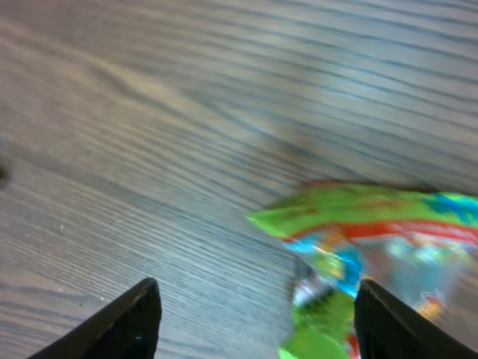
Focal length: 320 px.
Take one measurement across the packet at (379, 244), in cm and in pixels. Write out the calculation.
True size ≈ 13.4 cm
Edges: (254, 223), (471, 261)
Size in the image = sqrt((471 - 254)^2 + (261 - 223)^2) = 220 px
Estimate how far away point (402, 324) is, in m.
0.066
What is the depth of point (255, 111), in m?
0.190
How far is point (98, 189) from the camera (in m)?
0.214
